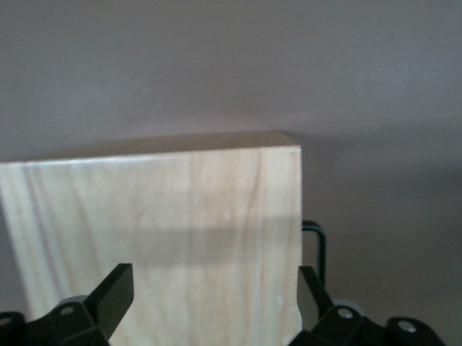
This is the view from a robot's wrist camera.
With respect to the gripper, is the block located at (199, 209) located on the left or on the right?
left
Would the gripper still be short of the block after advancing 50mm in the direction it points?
yes
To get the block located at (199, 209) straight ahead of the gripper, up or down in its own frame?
up
